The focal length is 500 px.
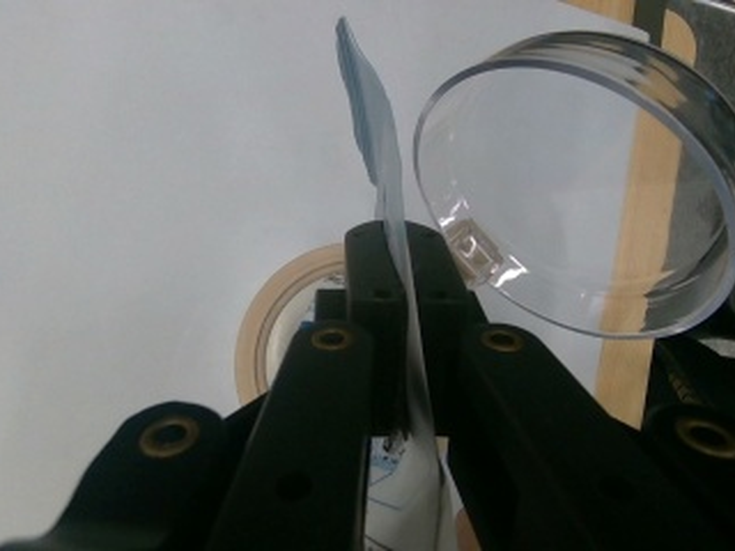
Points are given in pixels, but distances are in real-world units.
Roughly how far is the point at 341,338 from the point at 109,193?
8.44 inches

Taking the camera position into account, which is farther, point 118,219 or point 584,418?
point 118,219

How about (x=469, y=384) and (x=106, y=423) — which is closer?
(x=469, y=384)

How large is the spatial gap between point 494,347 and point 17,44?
0.29 meters

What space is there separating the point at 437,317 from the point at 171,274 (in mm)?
193

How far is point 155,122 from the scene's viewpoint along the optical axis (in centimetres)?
25.4

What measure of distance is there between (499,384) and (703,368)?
1.482ft

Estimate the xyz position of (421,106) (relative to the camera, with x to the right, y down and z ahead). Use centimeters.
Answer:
(3.0, -9.4, 28.0)

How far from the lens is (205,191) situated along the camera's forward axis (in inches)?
10.00

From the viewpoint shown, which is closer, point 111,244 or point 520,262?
point 520,262

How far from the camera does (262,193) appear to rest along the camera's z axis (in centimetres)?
25.8

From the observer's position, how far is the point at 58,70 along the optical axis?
0.25m

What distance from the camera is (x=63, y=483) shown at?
0.23 meters

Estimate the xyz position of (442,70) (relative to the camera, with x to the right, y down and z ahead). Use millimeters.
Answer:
(42, -117, 284)

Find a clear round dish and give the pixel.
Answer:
(586,182)

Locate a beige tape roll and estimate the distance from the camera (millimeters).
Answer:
(262,334), 160 millimeters

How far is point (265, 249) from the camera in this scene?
0.26m

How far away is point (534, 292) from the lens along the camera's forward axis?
150 millimetres

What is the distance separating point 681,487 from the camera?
0.186 feet
